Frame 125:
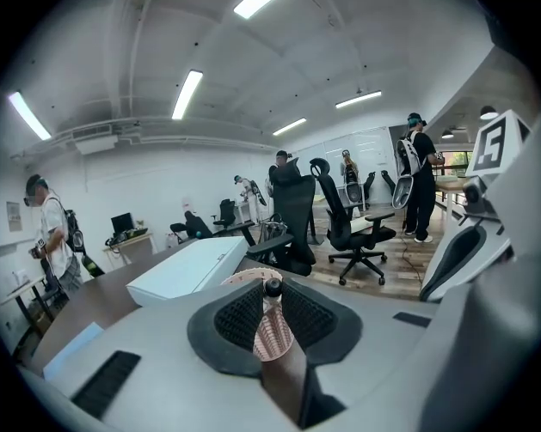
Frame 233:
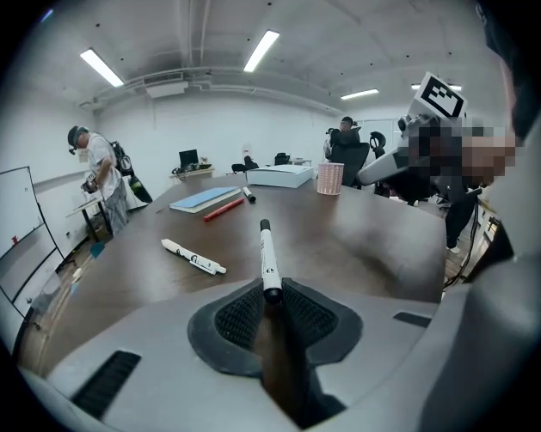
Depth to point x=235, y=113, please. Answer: Around 10.1 feet.
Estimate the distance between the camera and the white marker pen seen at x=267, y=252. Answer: Around 0.5 feet.
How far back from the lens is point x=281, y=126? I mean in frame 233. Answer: Around 12.3 feet.
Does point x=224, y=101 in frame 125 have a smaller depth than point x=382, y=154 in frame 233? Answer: No.
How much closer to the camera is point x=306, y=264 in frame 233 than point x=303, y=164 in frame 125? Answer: 15.2 feet.
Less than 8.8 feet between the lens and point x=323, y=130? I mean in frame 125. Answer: No.
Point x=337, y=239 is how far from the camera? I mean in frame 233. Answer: Around 0.6 feet.
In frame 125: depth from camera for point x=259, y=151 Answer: Around 16.8 feet.
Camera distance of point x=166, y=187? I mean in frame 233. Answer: Around 9.8 feet.
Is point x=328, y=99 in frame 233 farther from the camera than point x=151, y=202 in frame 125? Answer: Yes.
